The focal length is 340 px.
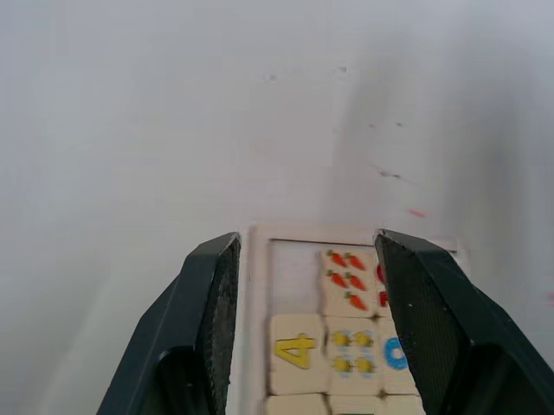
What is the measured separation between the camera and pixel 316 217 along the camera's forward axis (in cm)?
19.8

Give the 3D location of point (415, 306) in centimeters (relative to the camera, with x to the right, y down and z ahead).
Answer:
(3.1, 2.2, 7.5)

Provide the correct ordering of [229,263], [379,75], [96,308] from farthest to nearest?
[379,75]
[96,308]
[229,263]

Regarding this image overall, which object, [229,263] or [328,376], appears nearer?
[229,263]

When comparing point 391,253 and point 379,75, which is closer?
point 391,253

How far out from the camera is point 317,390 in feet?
0.522

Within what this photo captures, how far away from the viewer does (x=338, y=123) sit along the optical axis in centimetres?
22.9

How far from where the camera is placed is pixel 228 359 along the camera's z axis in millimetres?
76

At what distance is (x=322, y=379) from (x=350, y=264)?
0.197 ft

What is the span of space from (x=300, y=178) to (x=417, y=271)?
0.137 metres

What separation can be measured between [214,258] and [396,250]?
0.147 feet

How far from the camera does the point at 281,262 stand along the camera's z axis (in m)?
0.182

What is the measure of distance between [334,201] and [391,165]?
0.051 meters

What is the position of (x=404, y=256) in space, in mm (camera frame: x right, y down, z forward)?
(30, 12, 81)

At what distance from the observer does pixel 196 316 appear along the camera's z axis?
61mm

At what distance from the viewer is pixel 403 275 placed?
81 mm

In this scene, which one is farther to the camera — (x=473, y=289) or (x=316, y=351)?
(x=316, y=351)

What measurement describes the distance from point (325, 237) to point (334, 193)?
0.030 metres

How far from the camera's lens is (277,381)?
158 mm

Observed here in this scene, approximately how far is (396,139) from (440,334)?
188mm

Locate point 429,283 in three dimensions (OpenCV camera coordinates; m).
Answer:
(0.031, 0.016, 0.068)

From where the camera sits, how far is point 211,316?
0.066 m

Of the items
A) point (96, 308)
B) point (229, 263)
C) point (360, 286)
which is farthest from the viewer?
point (360, 286)
